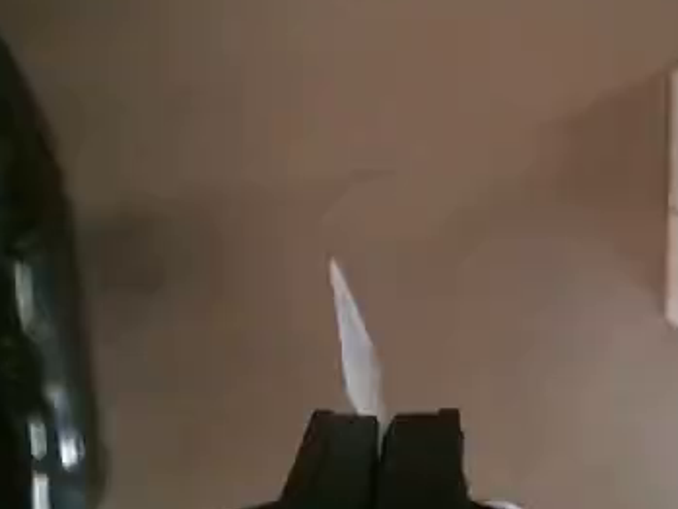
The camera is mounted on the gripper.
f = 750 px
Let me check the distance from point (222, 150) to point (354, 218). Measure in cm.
7.6 centimeters

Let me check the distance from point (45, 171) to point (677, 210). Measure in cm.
38.4 centimeters

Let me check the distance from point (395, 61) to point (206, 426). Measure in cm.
19.6 centimeters

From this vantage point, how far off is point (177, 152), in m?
0.308 meters

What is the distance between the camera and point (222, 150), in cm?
31.6 centimeters

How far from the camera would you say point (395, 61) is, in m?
0.333 meters

